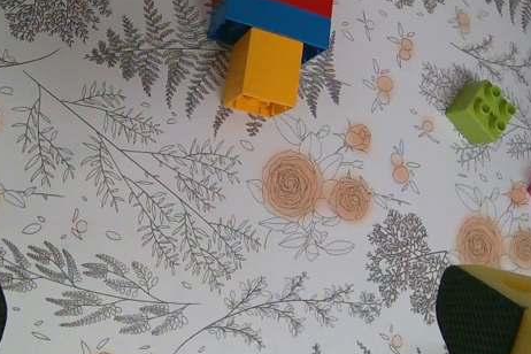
Q: Does the green brick near (x=481, y=113) measure over 6 centimeters across?
A: Nope
Q: To sit in the horizontal centre of the image, should the green brick near (x=481, y=113) move right or left?
A: Left
